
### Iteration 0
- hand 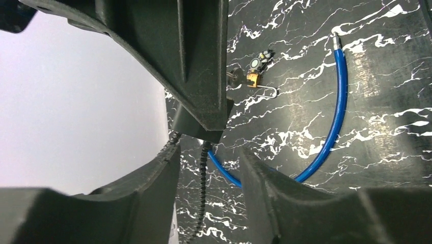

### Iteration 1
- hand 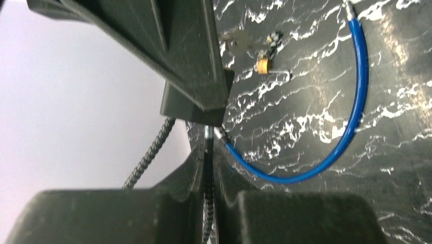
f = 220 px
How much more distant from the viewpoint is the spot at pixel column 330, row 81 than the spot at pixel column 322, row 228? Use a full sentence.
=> The spot at pixel column 330, row 81 is more remote from the camera than the spot at pixel column 322, row 228 by 33.7 cm.
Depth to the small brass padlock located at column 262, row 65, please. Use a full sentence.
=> The distance between the camera and the small brass padlock located at column 262, row 65 comes out to 47.0 cm.
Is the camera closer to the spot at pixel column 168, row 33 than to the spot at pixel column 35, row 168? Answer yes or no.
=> yes
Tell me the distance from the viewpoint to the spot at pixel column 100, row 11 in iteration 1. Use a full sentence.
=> The camera is separated from the spot at pixel column 100, row 11 in iteration 1 by 9.4 cm.
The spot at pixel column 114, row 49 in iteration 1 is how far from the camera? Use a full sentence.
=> The spot at pixel column 114, row 49 in iteration 1 lies at roughly 77.2 cm from the camera.
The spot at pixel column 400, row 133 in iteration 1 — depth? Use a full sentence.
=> Seen from the camera, the spot at pixel column 400, row 133 in iteration 1 lies at a depth of 29.7 cm.
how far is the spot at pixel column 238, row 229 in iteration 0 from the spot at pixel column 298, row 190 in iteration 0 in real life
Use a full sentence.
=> The actual distance between the spot at pixel column 298, row 190 in iteration 0 and the spot at pixel column 238, row 229 in iteration 0 is close to 51.2 cm.
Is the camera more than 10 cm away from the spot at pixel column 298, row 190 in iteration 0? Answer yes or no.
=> no
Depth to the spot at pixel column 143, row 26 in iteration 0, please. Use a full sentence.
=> The estimated depth of the spot at pixel column 143, row 26 in iteration 0 from the camera is 11.7 cm.
